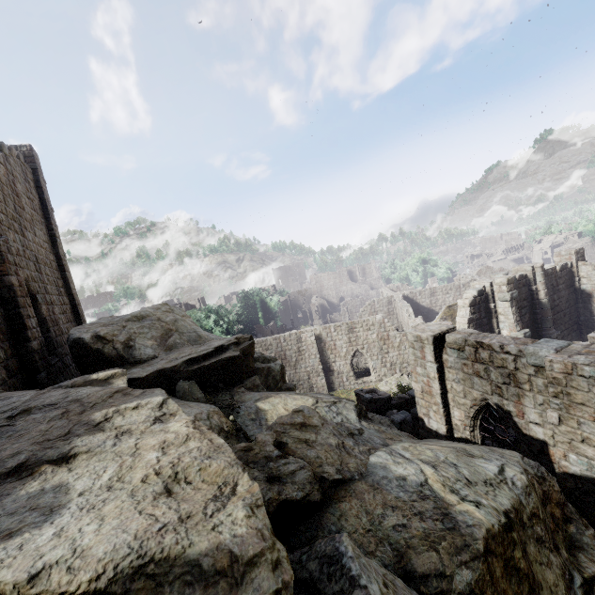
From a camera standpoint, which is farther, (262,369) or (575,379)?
(262,369)

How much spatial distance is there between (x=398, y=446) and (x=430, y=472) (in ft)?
4.20

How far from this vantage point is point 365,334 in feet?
92.6

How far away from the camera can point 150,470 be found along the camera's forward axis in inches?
120

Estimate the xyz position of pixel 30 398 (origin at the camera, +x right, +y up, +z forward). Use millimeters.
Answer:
(-4947, -1876, 5544)

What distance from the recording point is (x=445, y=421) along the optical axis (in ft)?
35.2

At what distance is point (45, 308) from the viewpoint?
12.5m

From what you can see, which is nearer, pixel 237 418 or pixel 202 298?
pixel 237 418

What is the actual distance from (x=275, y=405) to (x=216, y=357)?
3.62 m

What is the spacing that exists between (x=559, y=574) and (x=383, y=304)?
33449 mm

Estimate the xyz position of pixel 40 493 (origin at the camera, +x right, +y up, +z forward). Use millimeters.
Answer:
(-2561, -1958, 2983)

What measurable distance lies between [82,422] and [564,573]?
743cm

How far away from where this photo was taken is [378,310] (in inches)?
1467

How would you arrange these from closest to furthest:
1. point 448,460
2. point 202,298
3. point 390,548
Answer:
point 390,548 → point 448,460 → point 202,298

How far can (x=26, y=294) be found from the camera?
955 cm

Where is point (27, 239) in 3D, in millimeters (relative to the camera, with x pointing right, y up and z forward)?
(-11469, 2451, 12745)

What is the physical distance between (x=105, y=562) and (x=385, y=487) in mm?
4083

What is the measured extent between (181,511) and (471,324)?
19688mm

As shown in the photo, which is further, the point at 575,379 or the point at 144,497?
the point at 575,379

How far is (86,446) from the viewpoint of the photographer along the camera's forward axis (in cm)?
373

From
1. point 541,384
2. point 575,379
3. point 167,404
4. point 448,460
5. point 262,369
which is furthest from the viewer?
point 262,369

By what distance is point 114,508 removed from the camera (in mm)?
2574

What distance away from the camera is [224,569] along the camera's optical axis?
204cm
